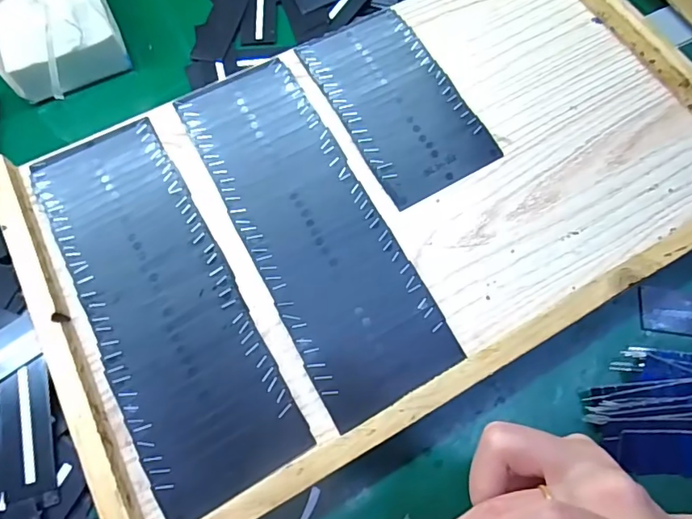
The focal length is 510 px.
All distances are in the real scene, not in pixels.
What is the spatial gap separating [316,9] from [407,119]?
150mm

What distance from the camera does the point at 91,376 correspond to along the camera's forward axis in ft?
1.057

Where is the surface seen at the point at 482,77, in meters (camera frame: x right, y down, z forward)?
(0.110, -0.146, 0.402)

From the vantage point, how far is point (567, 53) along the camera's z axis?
16.05 inches

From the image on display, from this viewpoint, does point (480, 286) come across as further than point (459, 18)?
No

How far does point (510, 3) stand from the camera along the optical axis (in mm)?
430

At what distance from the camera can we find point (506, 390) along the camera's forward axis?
0.307 m

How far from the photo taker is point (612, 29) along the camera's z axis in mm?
411

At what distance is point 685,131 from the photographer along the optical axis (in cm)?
37.6

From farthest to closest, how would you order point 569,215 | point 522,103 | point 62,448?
point 522,103
point 569,215
point 62,448

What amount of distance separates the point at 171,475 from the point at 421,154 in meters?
0.265

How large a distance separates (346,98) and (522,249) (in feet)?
0.576

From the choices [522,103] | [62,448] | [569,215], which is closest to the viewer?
[62,448]

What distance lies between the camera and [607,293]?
1.022ft

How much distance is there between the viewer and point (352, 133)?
14.96 inches

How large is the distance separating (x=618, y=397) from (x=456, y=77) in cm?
26.3

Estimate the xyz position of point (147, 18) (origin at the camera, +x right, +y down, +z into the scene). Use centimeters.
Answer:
(-17.8, -21.6, 46.0)

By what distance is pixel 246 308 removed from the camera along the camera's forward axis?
334mm

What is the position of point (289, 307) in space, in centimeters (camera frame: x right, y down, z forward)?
(-3.6, 3.1, 33.0)

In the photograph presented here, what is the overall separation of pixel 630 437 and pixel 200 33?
451 millimetres

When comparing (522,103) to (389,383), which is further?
(522,103)

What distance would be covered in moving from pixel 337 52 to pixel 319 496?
1.066 feet

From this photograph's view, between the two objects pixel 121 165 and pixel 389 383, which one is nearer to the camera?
pixel 389 383
